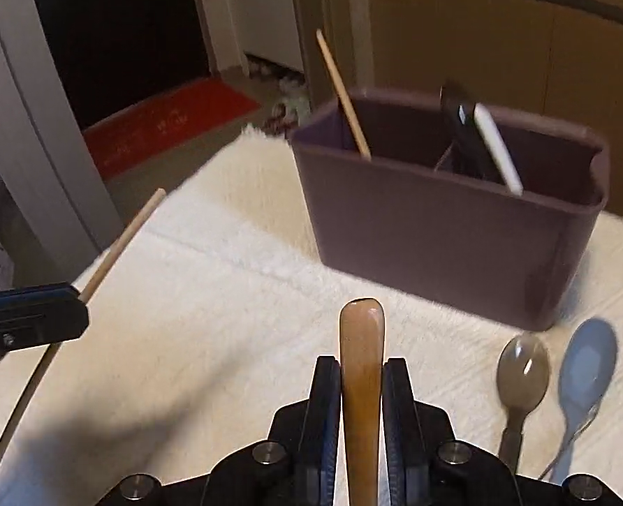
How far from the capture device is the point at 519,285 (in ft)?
0.753

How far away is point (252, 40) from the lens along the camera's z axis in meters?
1.979

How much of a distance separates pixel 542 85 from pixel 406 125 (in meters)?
0.544

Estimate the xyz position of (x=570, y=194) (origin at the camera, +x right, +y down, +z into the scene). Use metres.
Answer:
(0.166, -0.039, 0.240)

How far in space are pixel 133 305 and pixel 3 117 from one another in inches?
25.78

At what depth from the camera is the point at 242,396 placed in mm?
254

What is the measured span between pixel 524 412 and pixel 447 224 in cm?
11.6

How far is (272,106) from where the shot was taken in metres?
1.802

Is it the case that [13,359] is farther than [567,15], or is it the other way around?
[567,15]

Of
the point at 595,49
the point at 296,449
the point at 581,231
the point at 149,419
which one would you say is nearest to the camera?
the point at 296,449

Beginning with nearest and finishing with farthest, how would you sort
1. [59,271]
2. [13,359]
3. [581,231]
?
[581,231] → [13,359] → [59,271]

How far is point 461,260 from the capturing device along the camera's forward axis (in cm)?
24.2

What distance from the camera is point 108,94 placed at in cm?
203.6

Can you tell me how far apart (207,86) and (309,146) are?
2157 mm

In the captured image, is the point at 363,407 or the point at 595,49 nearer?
the point at 363,407

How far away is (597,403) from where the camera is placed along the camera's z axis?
197 mm

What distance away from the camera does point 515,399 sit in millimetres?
212

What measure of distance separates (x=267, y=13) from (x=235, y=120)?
513 mm

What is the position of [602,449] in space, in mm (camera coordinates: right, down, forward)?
(159, 111, 180)

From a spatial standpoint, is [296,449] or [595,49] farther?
[595,49]

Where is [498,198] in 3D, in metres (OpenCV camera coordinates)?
(0.092, -0.027, 0.198)

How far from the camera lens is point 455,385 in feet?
0.766

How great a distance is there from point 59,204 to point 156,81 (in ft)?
5.185
